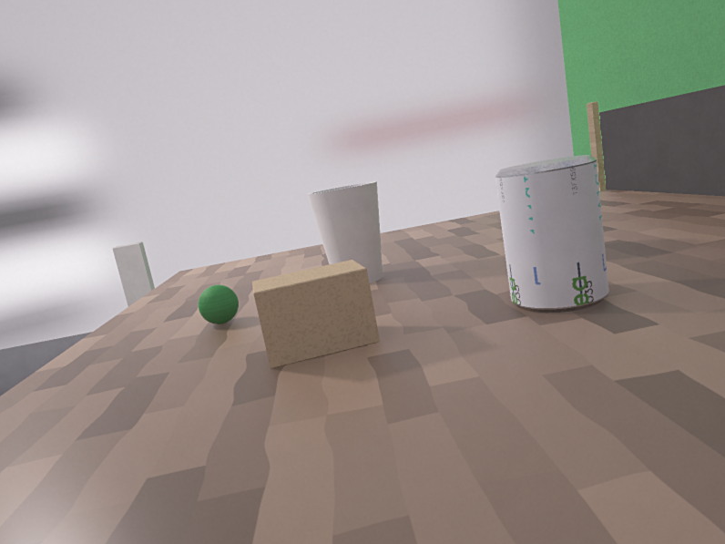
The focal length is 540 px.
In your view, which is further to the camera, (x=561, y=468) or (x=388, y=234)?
(x=388, y=234)

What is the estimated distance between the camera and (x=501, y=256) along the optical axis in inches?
25.12

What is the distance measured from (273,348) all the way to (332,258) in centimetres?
24.1

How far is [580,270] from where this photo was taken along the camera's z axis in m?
0.394

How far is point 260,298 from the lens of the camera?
15.28 inches

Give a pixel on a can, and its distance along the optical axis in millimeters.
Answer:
(553,234), 390 millimeters

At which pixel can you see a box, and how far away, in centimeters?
(315, 313), 39.9 centimeters

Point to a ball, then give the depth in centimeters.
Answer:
(218, 304), 53.9 centimeters

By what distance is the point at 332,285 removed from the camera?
1.307 feet

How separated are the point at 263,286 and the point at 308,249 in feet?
1.994

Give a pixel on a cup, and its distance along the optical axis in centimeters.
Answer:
[350, 225], 60.2 centimeters

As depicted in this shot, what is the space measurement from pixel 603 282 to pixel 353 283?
7.36 inches

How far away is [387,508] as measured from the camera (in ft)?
0.702

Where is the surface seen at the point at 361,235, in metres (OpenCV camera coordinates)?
(-0.002, -0.041, 0.608)

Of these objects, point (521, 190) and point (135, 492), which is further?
point (521, 190)

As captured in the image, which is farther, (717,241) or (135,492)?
(717,241)

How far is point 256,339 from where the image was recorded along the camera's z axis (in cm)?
48.1

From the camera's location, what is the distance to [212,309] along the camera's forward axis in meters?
0.539

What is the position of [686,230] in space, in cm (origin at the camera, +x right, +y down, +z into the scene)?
(35.6, -4.5, 59.5)

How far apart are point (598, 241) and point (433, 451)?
232mm

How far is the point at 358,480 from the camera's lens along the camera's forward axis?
236 mm
